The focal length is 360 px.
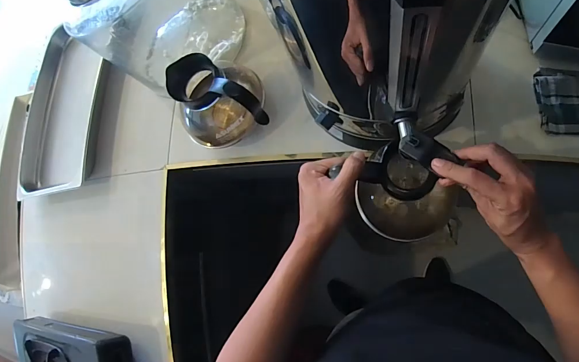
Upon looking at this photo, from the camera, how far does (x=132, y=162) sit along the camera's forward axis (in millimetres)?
746

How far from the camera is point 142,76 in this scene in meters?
0.783

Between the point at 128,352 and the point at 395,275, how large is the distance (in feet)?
3.649

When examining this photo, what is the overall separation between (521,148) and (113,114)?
35.44 inches

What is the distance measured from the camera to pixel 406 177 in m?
0.563

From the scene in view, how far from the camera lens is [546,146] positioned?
0.540 meters

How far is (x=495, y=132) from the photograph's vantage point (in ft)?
1.861

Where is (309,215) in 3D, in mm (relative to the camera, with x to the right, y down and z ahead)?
(25, 44, 450)

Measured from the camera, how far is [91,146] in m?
0.801

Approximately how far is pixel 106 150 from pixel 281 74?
1.478ft

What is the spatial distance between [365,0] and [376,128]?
29.6 cm

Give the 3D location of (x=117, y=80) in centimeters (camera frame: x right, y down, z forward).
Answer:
(-44.5, -26.1, 80.4)

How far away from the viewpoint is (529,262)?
33.1 centimetres

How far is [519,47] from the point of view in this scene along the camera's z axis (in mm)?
600

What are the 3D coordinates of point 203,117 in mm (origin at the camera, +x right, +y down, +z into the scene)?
(-159, -116, 629)

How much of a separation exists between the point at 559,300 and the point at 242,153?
2.017ft

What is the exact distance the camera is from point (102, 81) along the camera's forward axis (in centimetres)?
81.7
